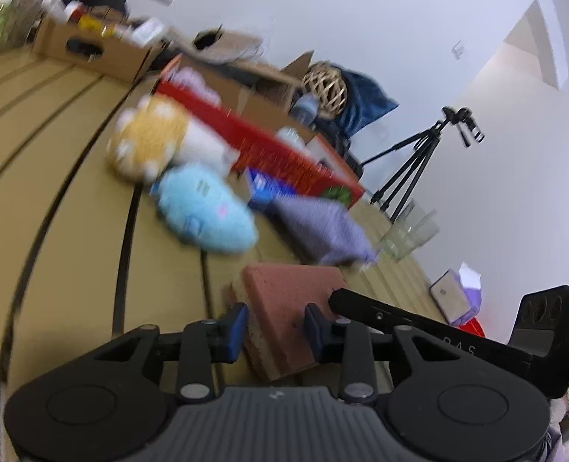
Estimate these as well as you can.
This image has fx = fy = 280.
From the camera's viewpoint, the closer of point [351, 373] and point [392, 221] is point [351, 373].
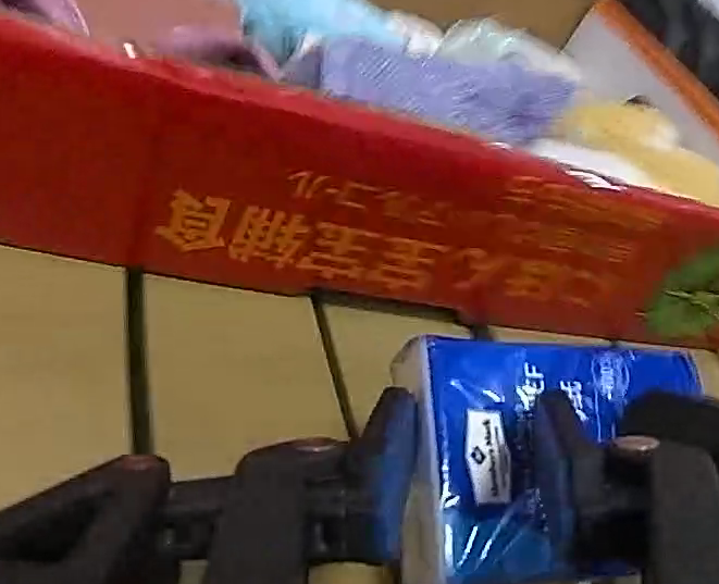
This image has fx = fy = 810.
From the camera's viewpoint, the closer of point [369, 149] and point [695, 54] is point [369, 149].
